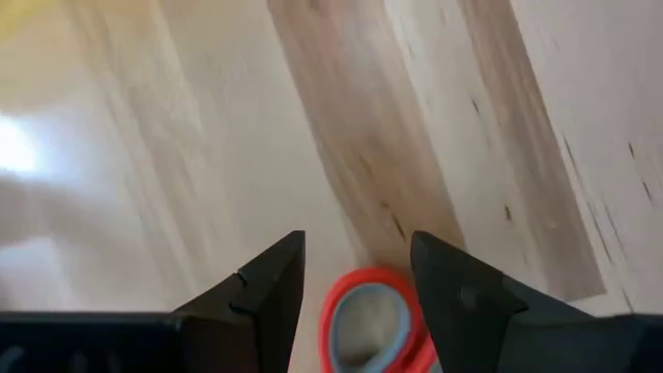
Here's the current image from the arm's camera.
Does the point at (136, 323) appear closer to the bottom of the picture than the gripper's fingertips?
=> Yes.
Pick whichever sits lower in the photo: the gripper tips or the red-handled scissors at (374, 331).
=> The red-handled scissors at (374, 331).
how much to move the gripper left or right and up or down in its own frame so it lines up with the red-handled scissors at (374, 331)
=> Right 0.3 inches; down 1.9 inches.
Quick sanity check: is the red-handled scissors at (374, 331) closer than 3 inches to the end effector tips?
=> Yes.
